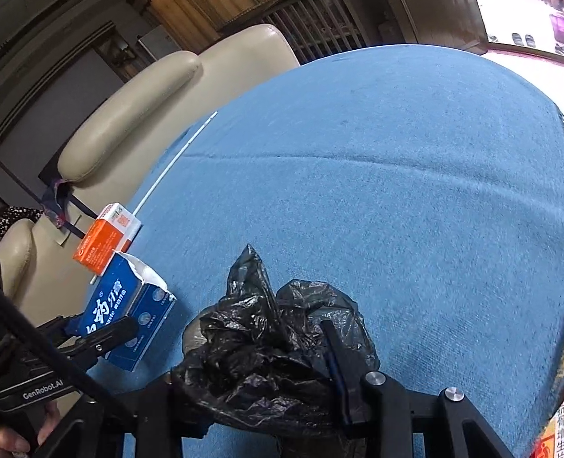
What's the range from the camera to the surface at (296, 270)? Use a full sentence. The depth at the surface at (296, 270) is 22.4 cm.
Quick one: depth of the surface at (258, 105)? Use a full sentence. The distance from the camera to the surface at (258, 105) comes out to 57.3 cm.
Is the surface at (450, 231) in excess of 30 cm from the lens? True or false? false
Tell me the distance from the viewpoint to the surface at (419, 206). Use a full sentence. Looking through the camera, the surface at (419, 206) is about 20.1 cm away.
How far is the surface at (138, 345) from the surface at (296, 270)? Use a full sentence. Taking depth into account, the surface at (138, 345) and the surface at (296, 270) are 14.7 cm apart.
